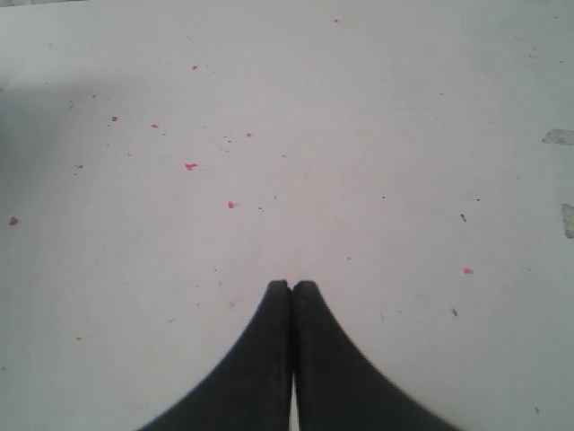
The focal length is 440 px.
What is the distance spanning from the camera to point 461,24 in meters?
0.53

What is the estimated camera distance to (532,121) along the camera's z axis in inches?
14.93

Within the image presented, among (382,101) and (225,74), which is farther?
(225,74)

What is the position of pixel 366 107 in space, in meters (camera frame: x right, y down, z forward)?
(0.075, -0.083, 0.413)

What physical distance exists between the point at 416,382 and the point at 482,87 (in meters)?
0.30

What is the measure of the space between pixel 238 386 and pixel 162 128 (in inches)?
14.40

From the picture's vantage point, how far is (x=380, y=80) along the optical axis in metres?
0.45

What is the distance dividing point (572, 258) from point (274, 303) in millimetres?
254

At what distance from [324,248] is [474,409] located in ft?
0.40

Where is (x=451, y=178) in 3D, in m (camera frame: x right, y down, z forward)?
(0.126, -0.013, 0.337)

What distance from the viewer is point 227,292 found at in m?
0.28

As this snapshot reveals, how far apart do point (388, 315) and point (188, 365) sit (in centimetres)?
11.7

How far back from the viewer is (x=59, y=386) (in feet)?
0.80

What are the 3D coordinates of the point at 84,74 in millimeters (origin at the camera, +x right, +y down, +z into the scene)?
(-224, -136, 497)

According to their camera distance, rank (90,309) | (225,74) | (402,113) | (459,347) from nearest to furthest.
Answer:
(459,347), (90,309), (402,113), (225,74)

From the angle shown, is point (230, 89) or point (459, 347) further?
point (230, 89)

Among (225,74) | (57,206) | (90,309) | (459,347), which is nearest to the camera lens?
(459,347)

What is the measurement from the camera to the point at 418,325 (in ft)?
0.83

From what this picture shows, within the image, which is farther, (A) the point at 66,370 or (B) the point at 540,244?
(B) the point at 540,244

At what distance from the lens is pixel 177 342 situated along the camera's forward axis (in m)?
0.26

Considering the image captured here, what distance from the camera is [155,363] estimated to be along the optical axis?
248 mm

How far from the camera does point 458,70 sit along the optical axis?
0.45 m

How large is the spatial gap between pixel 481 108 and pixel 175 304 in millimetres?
311
